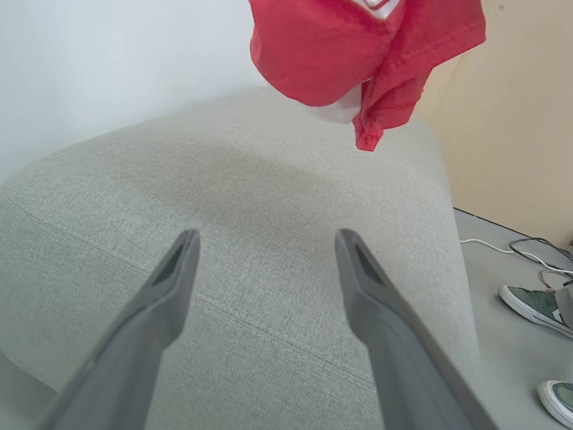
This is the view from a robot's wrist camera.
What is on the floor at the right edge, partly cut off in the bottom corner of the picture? A green and white shoe
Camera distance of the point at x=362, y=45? 24.1 cm.
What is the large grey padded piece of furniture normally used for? Sitting or lounging on
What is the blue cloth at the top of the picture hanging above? The cloth is red, not blue; it's above the grey cushioned seat
